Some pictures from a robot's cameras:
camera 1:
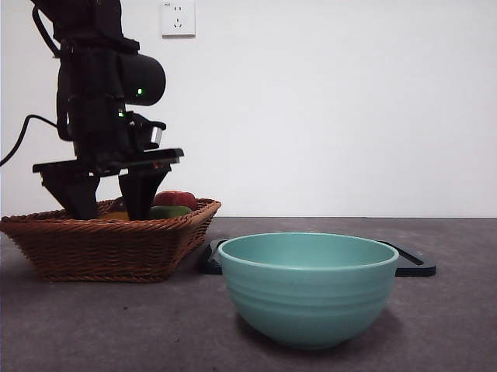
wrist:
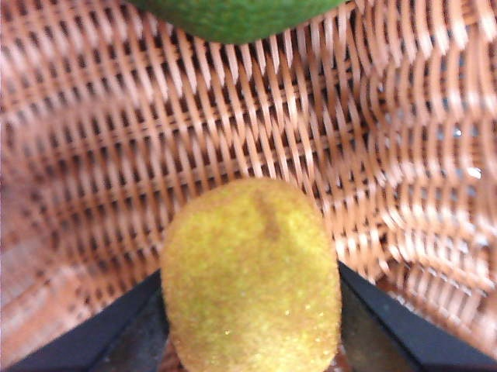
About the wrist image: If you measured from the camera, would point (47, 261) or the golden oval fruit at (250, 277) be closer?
It looks like the golden oval fruit at (250, 277) is nearer.
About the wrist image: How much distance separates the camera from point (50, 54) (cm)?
Approximately 12.4 centimeters.
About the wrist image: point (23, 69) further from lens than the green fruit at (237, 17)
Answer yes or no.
yes
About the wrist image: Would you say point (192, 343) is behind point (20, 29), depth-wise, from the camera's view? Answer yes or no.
no
